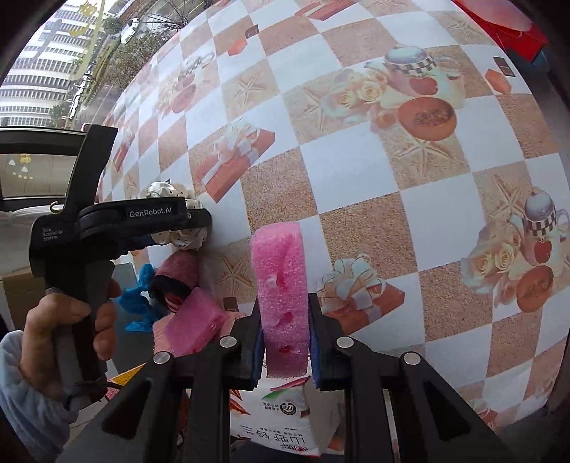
Input: Which is nearer to the camera, would you say: the pink foam sponge at (281, 285) or the rolled pink towel at (178, 267)? Tell me briefly.
Output: Pretty sure it's the pink foam sponge.
Input: Of the surface at (162, 337) and the printed packet at (285, 420), which lies nearer to the camera? Tell me briefly.
Output: The printed packet at (285, 420) is in front.
Input: What's the straight distance from the printed packet at (285, 420) over to the rolled pink towel at (178, 267)? Tell me briefly.
Output: Approximately 7.2 in.
